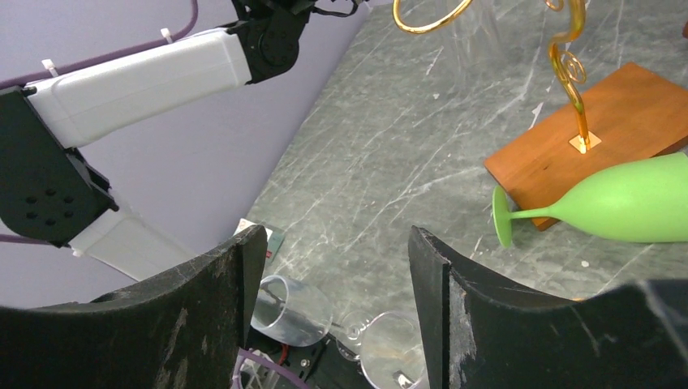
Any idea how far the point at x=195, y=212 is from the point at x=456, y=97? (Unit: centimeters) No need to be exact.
56 cm
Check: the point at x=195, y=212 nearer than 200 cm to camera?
yes
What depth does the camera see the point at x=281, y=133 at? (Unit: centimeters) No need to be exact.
82 cm
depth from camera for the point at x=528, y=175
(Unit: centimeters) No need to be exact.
44 cm
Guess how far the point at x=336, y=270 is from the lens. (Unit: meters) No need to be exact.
0.57 m
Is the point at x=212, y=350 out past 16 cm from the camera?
no
